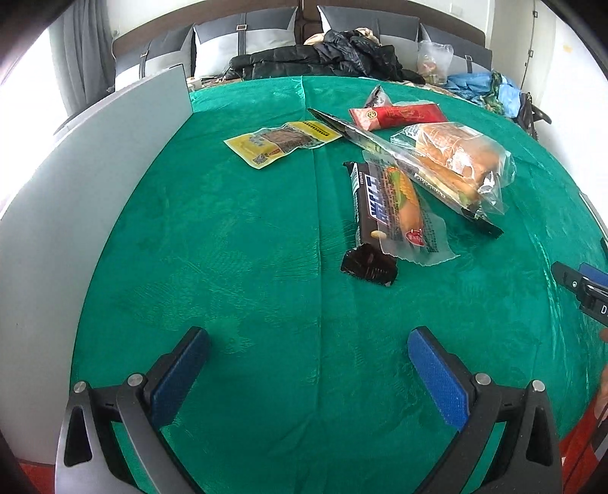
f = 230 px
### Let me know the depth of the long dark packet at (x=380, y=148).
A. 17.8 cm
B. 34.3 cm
A. 17.8 cm

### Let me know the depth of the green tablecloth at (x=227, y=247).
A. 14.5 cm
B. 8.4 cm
A. 14.5 cm

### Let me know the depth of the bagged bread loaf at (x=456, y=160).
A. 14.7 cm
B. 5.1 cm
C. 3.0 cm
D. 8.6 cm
A. 14.7 cm

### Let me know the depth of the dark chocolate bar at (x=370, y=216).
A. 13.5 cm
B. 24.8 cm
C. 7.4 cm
A. 13.5 cm

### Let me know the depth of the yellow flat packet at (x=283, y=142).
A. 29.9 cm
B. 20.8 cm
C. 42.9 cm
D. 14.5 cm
B. 20.8 cm

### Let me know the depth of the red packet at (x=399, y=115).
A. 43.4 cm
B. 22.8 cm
B. 22.8 cm

